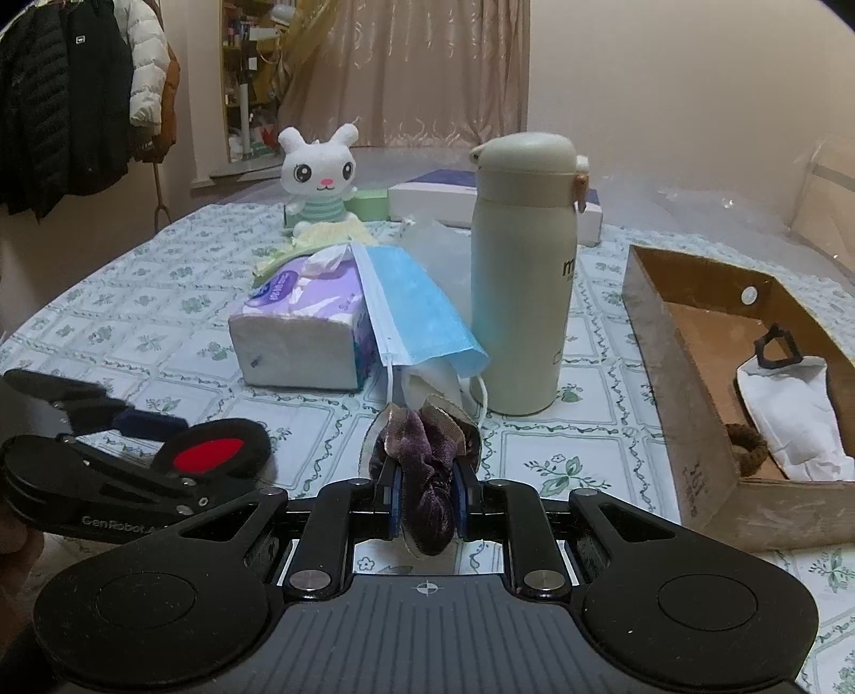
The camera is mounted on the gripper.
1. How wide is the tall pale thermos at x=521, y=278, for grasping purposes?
Approximately 63 mm.
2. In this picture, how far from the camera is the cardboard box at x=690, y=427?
The cardboard box at x=690, y=427 sits about 204 mm away.
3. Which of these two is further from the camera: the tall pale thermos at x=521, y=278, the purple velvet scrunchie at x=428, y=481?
Farther: the tall pale thermos
